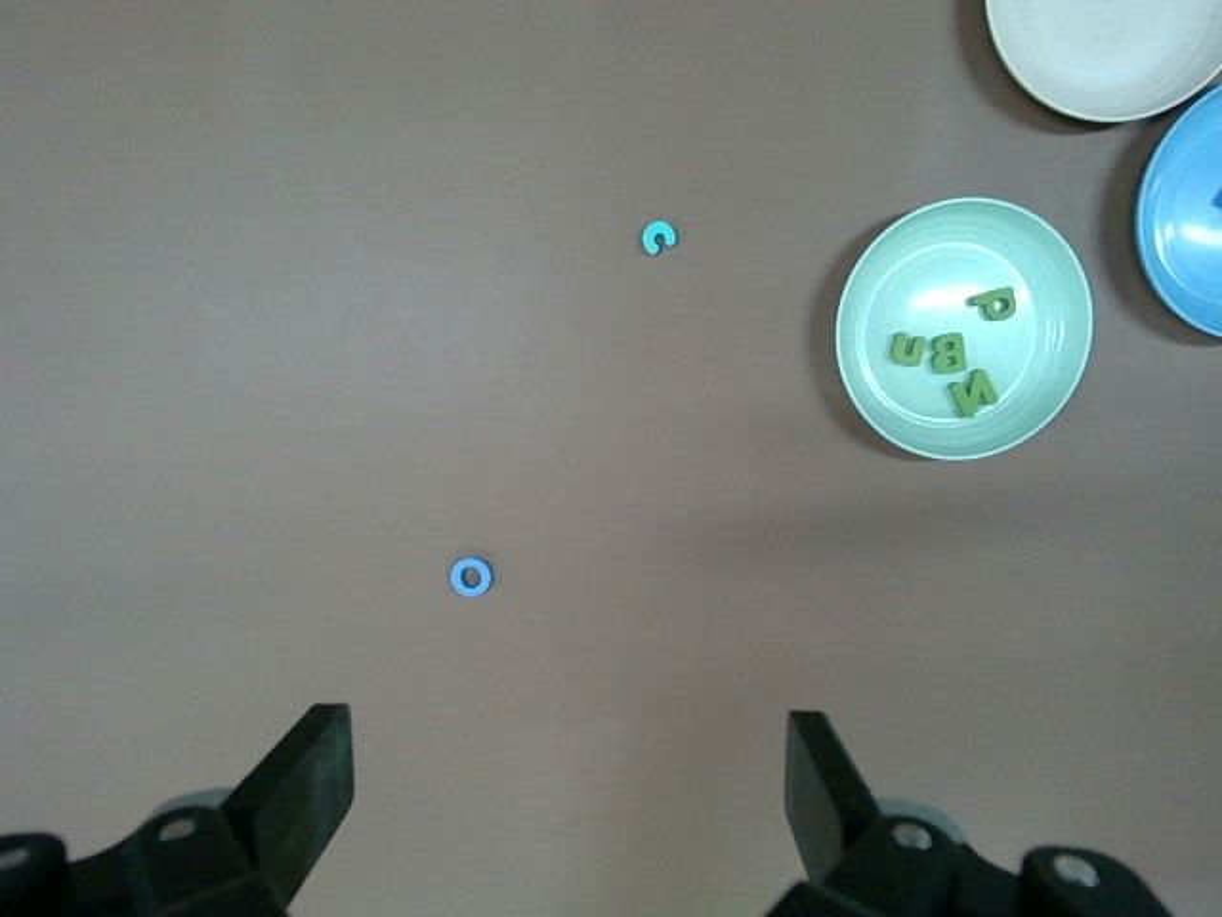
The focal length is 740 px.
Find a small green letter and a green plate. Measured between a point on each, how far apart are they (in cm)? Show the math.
Small green letter: pixel (978, 392), depth ≈ 58.4 cm
Green plate: pixel (965, 304), depth ≈ 57.9 cm
Offset across the image ≈ 7.0 cm
Depth offset = 58.4 - 57.9 = 0.5 cm
Straight-line distance = √(offset across the image² + depth offset²) = √(7.0² + 0.5²) = 7.0 cm
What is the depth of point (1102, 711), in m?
0.63
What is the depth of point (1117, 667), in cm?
62.7
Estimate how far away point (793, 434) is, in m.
0.60
